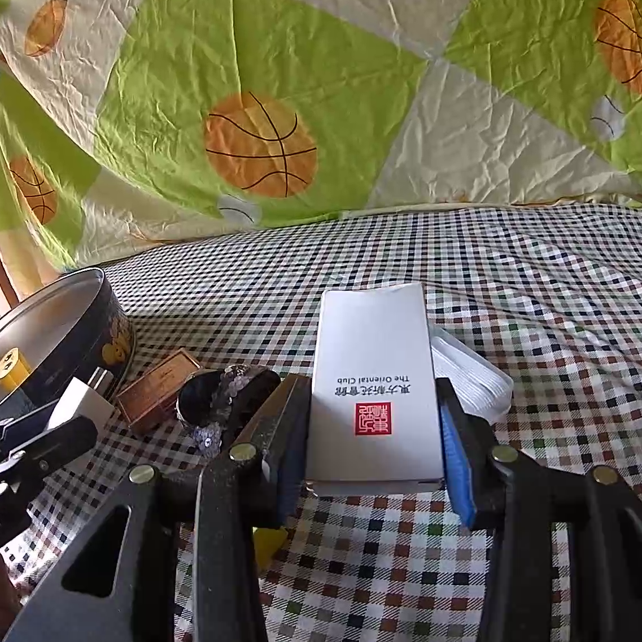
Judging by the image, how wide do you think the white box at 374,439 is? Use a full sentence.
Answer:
The white box at 374,439 is roughly 3.9 centimeters across.
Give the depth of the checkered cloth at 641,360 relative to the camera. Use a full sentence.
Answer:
The z-distance from the camera to the checkered cloth at 641,360 is 18.8 centimeters.
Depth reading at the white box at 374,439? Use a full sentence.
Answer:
The white box at 374,439 appears at a camera distance of 9.6 centimeters.
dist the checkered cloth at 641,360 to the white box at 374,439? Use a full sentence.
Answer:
The 3D distance between the checkered cloth at 641,360 and the white box at 374,439 comes to 21.2 centimeters.
